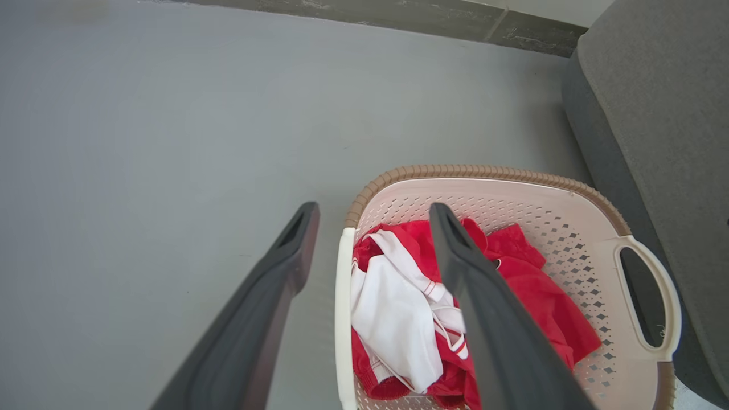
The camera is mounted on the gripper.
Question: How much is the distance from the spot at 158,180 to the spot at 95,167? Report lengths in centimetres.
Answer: 7.1

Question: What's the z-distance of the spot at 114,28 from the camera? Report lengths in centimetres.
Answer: 37.3

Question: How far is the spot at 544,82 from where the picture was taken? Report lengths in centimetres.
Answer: 54.7

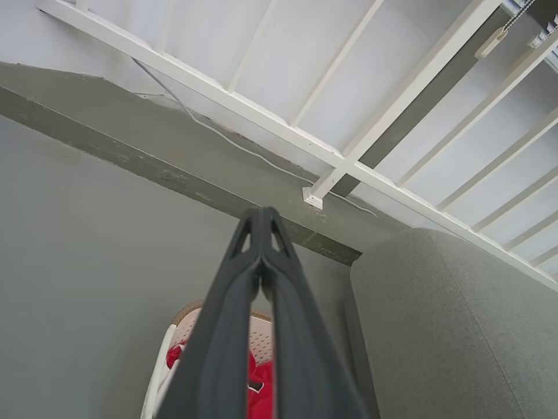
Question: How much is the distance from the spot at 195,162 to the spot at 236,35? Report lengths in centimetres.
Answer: 41.6

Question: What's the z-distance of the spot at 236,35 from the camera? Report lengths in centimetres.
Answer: 82.4

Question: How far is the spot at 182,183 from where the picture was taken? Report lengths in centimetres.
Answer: 71.4

